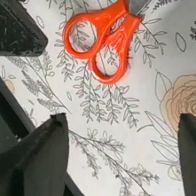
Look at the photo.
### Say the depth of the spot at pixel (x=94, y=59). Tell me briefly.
Approximately 211 millimeters.

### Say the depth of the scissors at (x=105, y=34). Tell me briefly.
Approximately 198 millimeters.

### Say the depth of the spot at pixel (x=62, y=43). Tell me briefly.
Approximately 223 millimeters.

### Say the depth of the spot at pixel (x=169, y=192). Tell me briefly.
Approximately 216 millimeters.

